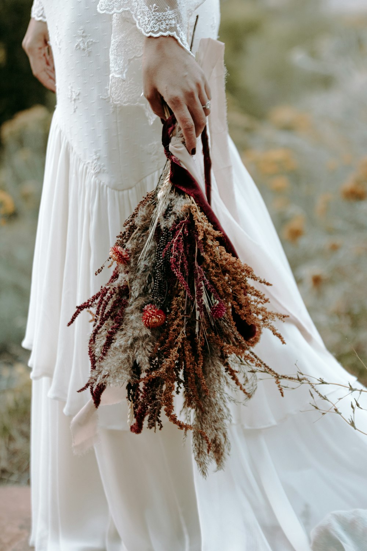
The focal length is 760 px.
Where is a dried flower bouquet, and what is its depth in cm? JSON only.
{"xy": [179, 314], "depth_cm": 106.6}
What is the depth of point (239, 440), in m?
1.32
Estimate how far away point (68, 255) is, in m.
1.34
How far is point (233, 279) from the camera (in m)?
1.09
